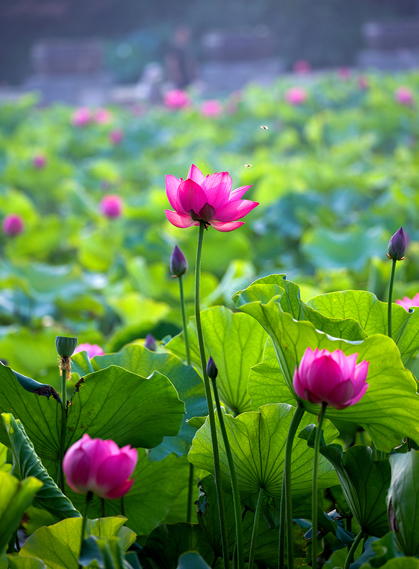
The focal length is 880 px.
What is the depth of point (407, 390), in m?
1.740
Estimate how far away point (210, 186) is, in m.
1.859
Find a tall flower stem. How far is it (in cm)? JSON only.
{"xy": [189, 363], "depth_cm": 220.3}
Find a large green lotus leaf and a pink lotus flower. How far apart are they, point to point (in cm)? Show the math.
Large green lotus leaf: pixel (263, 451), depth ≈ 193.6 cm
Pink lotus flower: pixel (206, 201), depth ≈ 186.3 cm
Gap across the image ≈ 55.5 cm
Depth gap = 193.6 − 186.3 = 7.3 cm
Total distance = √(gap across the image² + depth gap²) = √(55.5² + 7.3²) = 56.0 cm
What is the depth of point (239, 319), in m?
2.174
